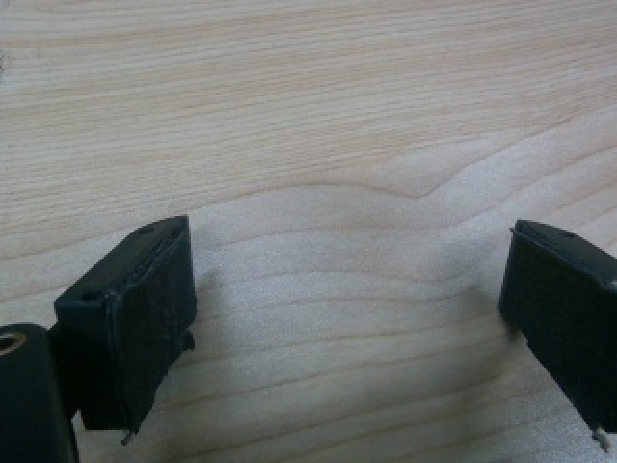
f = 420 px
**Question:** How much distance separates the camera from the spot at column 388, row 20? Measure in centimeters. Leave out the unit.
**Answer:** 16.2

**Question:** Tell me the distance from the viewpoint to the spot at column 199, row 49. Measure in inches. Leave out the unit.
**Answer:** 6.1

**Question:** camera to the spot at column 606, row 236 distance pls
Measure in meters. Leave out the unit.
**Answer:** 0.134

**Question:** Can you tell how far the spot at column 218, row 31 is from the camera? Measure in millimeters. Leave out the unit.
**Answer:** 157

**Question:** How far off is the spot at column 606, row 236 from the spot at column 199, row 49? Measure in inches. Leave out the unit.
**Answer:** 6.1

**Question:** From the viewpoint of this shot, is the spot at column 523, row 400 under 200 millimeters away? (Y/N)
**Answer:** Y

